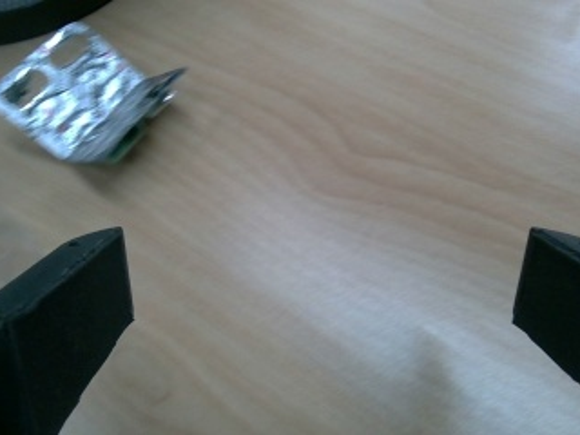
the crumpled foil blister pack at (86, 93), width
Around 6.1 cm, I'd say.
Tell me the distance from the camera to the crumpled foil blister pack at (86, 93).
18.6 cm, roughly.
